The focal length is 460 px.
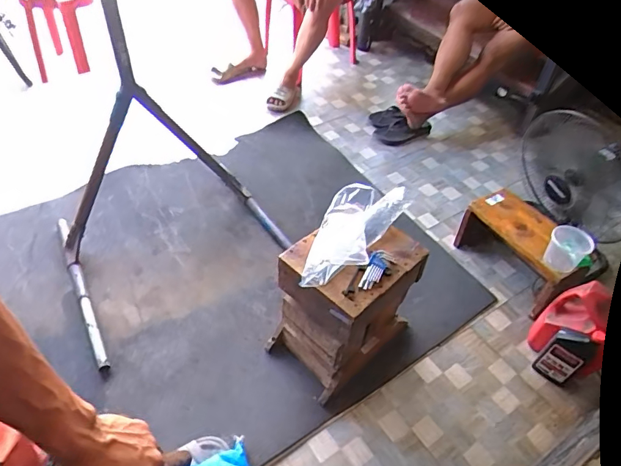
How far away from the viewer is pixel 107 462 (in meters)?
0.49

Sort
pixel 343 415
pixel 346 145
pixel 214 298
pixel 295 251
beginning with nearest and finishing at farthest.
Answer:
pixel 295 251 < pixel 343 415 < pixel 214 298 < pixel 346 145

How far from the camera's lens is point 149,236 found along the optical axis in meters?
1.78

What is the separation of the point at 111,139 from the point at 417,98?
1359 mm

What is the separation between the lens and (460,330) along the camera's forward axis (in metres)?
1.55

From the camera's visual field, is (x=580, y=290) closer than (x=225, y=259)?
Yes

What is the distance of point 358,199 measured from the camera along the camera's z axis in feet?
3.97

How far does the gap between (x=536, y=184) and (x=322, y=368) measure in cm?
132.3

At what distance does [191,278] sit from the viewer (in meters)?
1.67

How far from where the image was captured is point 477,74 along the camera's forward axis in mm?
2264

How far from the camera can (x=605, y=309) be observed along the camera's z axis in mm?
1273

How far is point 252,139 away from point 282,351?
3.890 feet

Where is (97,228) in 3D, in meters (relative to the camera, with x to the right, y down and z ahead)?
(-0.833, -0.018, 1.816)

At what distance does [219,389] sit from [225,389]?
0.02 meters

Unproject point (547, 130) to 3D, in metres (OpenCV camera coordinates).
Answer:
(0.849, -0.367, 1.664)

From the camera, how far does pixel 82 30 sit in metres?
2.38

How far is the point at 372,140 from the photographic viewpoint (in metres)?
2.32

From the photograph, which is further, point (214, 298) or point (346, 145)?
point (346, 145)

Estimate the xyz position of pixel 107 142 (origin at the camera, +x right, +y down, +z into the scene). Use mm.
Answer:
(-628, -279, 1434)

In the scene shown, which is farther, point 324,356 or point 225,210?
point 225,210

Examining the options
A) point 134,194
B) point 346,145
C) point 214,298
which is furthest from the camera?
point 346,145

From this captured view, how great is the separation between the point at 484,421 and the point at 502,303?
44.3cm

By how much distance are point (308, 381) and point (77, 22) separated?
2.18m
